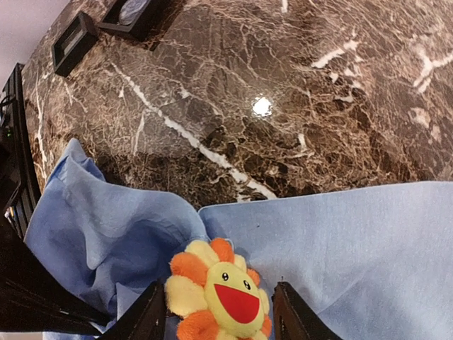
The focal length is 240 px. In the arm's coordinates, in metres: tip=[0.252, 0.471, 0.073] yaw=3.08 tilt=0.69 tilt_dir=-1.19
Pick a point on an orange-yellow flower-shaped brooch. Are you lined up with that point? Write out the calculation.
Orange-yellow flower-shaped brooch: pixel (213, 290)
Going straight down, the gripper lands at: (225, 289)
Gap right in the image: about -0.004 m
Gap up in the image: about 0.001 m
Image right, in the arm's axes = (cos(yaw), sin(yaw)) = (cos(3.08), sin(3.08)) = (-0.998, 0.062)
Image up, in the arm's axes = (-sin(yaw), cos(yaw)) = (-0.062, -0.998)
Move = gap right * image right + gap up * image up = -0.004 * (-0.998, 0.062) + 0.001 * (-0.062, -0.998) = (0.004, -0.001) m
New position = tip + move = (0.252, 0.471) + (0.004, -0.001) = (0.256, 0.470) m
Distance to move = sqrt(0.004^2 + (-0.001)^2) = 0.004 m
Lined up (within 0.02 m)? 0.004 < 0.02, so yes
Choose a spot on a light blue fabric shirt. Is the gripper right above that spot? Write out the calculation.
Light blue fabric shirt: pixel (365, 254)
Going straight down, the gripper lands at: (225, 289)
Gap right in the image: about 0.071 m
Gap up in the image: about 0.007 m
Image right, in the arm's axes = (cos(yaw), sin(yaw)) = (cos(3.08), sin(3.08)) = (-0.998, 0.062)
Image up, in the arm's axes = (-sin(yaw), cos(yaw)) = (-0.062, -0.998)
Move = gap right * image right + gap up * image up = 0.071 * (-0.998, 0.062) + 0.007 * (-0.062, -0.998) = (-0.071, -0.003) m
New position = tip + move = (0.252, 0.471) + (-0.071, -0.003) = (0.181, 0.468) m
Distance to move = sqrt((-0.071)^2 + (-0.003)^2) = 0.071 m
Lined up (within 0.02 m)? 0.071 >= 0.02, so no
